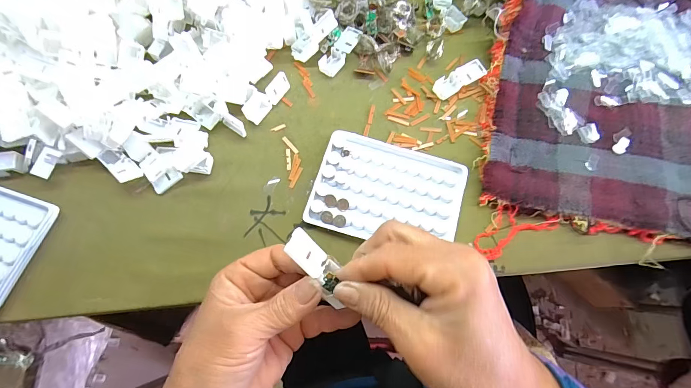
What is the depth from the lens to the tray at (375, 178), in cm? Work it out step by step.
Opposite edges: (316, 175), (459, 216)
Physical span across the view ≈ 13.4 cm
Span in the image = √((459 − 316)² + (216 − 175)²) = 149 px
Focal length ≈ 340 px
Distance = focal length × physical span / span in the image = 340 × 13.4 / 149 = 30.6 cm
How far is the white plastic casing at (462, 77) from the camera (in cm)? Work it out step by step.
Opposite edges: (434, 94), (482, 64)
Physical span across the view ≈ 5.7 cm
Span in the image = √((482 − 434)² + (94 − 64)²) = 57 px
Distance = focal length × physical span / span in the image = 340 × 5.7 / 57 = 34.0 cm
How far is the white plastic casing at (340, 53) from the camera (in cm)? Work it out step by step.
Opposite edges: (357, 29), (323, 73)
Physical span across the view ≈ 5.8 cm
Span in the image = √((357 − 323)² + (73 − 29)²) = 56 px
Distance = focal length × physical span / span in the image = 340 × 5.8 / 56 = 35.2 cm
